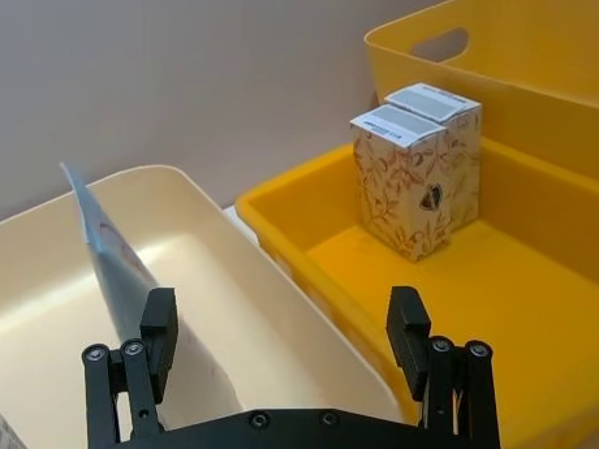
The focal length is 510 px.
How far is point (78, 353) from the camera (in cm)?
38.8
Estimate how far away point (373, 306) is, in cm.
35.7
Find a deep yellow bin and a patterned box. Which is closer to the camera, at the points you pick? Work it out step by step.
Deep yellow bin: at (560, 56), depth ≈ 51.0 cm
Patterned box: at (399, 146), depth ≈ 32.7 cm
Depths: 32.7 < 51.0
Closer to the camera: patterned box
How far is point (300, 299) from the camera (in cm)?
27.4
